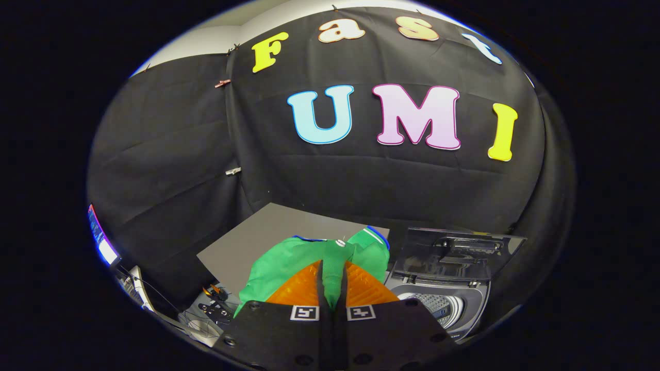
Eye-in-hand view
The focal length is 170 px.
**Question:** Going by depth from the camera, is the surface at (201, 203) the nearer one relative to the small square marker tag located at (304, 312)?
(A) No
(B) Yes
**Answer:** (A)

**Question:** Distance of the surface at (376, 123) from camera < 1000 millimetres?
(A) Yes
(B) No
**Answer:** (A)

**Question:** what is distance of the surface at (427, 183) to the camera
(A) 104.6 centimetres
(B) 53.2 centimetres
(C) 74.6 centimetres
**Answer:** (C)

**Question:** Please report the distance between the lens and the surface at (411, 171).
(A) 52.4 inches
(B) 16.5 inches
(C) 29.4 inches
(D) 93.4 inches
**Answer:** (C)

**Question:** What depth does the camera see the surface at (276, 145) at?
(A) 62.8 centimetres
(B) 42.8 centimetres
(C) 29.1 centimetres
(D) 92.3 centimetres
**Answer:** (D)

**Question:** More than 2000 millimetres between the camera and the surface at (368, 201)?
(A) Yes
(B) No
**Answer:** (B)

